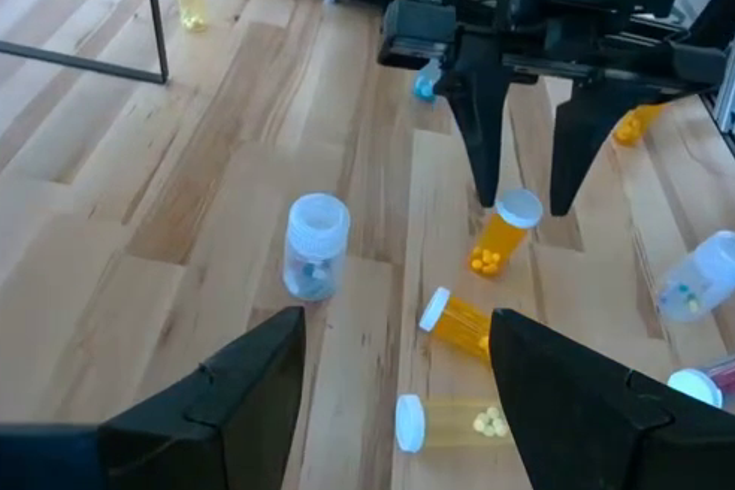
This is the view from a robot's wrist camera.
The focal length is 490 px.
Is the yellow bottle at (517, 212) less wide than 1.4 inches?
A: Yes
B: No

A

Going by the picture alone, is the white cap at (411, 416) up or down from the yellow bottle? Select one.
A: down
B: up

A

